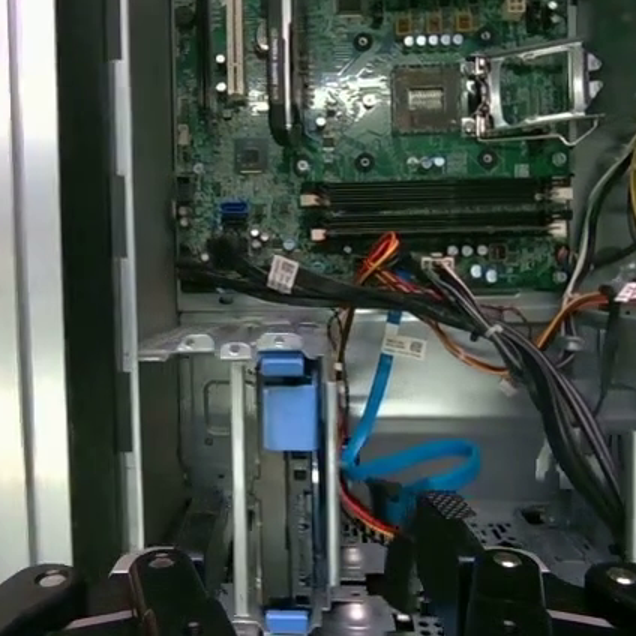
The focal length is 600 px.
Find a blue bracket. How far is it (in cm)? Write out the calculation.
Location: (285, 375)
Edges: (288, 351), (288, 450)
Size in pixels = 450 - 351 = 99 px
True size ≈ 4.0 cm
Distance = focal length × true size / size in pixels = 600 × 4.0 / 99 = 24.2 cm
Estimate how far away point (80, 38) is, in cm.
22.3
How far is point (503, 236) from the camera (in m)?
0.361
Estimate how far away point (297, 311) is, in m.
0.383
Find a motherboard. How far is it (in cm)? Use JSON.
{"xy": [329, 35], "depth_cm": 37.1}
